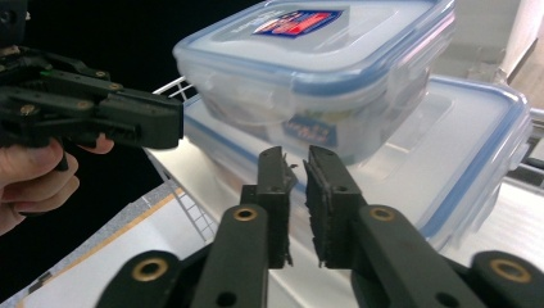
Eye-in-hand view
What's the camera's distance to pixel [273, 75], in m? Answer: 0.123 m
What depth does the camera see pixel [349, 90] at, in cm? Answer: 9.6 cm
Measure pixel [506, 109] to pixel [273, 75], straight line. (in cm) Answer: 12.4 cm
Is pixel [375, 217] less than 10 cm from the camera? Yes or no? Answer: yes
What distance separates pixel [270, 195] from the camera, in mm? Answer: 77 mm
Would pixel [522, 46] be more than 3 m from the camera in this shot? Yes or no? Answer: no
